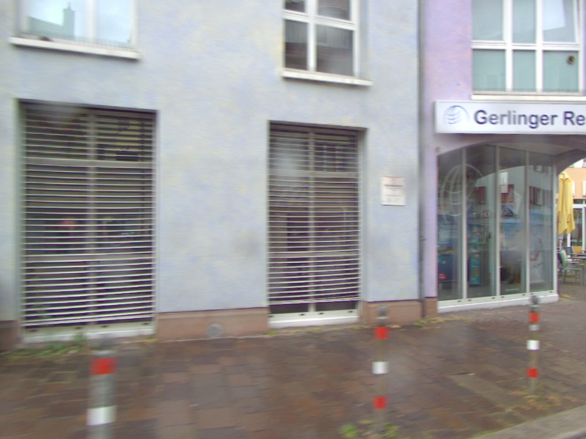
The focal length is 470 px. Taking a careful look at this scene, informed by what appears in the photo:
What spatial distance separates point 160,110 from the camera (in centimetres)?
594

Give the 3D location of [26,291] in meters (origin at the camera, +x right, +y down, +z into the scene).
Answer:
(-3.33, 0.88, 5.86)

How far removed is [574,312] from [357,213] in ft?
14.0

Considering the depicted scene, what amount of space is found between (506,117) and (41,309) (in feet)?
23.3

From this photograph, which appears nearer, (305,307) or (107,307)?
(107,307)

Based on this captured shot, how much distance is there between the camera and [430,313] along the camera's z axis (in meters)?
7.32

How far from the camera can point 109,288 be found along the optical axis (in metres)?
6.05

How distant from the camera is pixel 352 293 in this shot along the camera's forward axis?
23.0ft

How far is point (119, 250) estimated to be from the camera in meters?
5.94

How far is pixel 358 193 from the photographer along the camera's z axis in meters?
7.06

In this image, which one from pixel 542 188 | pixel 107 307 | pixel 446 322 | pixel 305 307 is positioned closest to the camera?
pixel 107 307

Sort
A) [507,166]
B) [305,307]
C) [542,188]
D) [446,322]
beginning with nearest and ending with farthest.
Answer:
1. [305,307]
2. [446,322]
3. [542,188]
4. [507,166]

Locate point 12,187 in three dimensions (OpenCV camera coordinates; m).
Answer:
(-3.31, -0.37, 5.57)

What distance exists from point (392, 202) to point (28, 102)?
5025 millimetres

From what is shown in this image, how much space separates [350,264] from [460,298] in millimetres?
2575

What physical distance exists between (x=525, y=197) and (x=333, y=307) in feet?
16.4

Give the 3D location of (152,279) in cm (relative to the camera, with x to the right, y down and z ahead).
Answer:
(-177, 73, 592)

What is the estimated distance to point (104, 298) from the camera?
5908 mm

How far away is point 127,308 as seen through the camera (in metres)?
6.53

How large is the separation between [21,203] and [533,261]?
9349 mm

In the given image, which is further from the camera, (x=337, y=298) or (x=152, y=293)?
(x=337, y=298)

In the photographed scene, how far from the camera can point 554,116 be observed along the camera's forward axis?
7.39 meters
